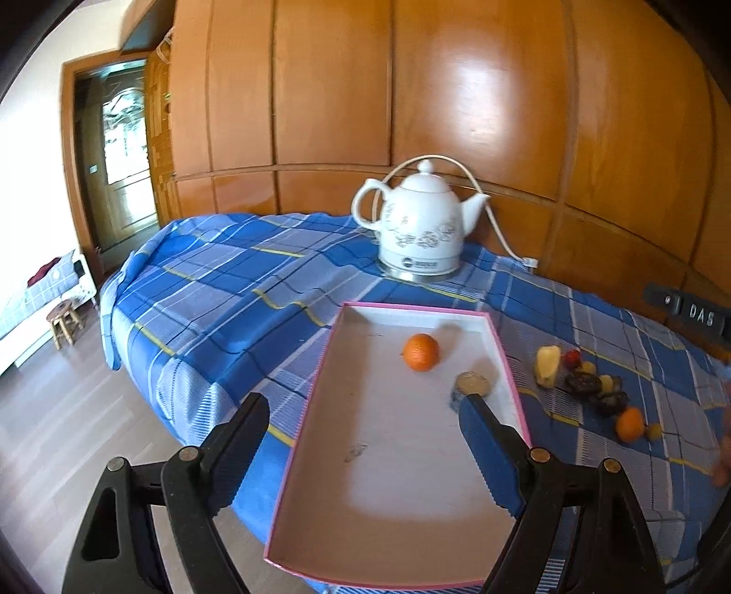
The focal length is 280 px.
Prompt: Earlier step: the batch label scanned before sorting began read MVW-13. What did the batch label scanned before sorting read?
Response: MVW-13

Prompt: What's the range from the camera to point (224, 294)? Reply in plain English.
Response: That's 42.9 cm.

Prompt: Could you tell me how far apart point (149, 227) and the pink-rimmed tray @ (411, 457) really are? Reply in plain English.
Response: About 441.4 cm.

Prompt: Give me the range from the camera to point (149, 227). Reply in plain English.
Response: 300.7 cm, roughly.

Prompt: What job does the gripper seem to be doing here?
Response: Sorting small items with a tray

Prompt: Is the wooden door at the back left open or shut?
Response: Open

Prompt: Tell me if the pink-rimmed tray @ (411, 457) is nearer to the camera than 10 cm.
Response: No.

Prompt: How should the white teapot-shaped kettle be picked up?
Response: Hold it by its handle and keep it level so nothing spills from the spout.

